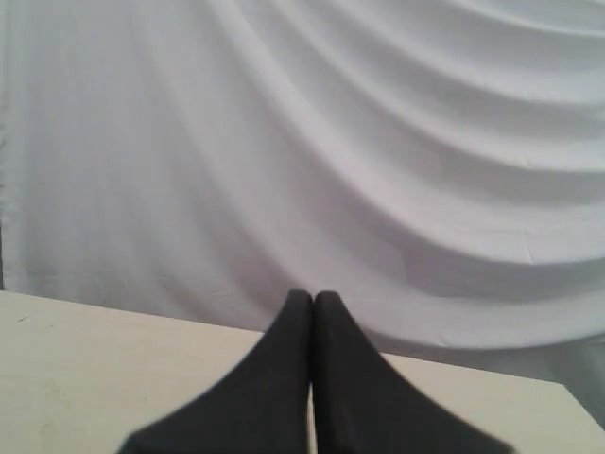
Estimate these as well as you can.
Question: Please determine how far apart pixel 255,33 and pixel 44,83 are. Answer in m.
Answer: Measured point to point, pixel 255,33 and pixel 44,83 are 0.492 m apart.

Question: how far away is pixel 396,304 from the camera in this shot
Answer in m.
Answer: Pixel 396,304 is at a depth of 1.256 m.

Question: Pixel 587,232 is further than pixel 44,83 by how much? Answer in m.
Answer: Along the optical axis, pixel 587,232 lies beyond pixel 44,83 by 0.196 m.

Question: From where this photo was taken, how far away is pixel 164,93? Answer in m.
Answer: The camera is separated from pixel 164,93 by 1.083 m.

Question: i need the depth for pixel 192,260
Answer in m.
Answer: The z-distance from the camera to pixel 192,260 is 1.183 m.

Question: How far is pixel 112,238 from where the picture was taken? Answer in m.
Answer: By my estimate, pixel 112,238 is 1.156 m from the camera.

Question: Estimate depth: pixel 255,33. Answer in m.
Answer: Seen from the camera, pixel 255,33 lies at a depth of 1.082 m.

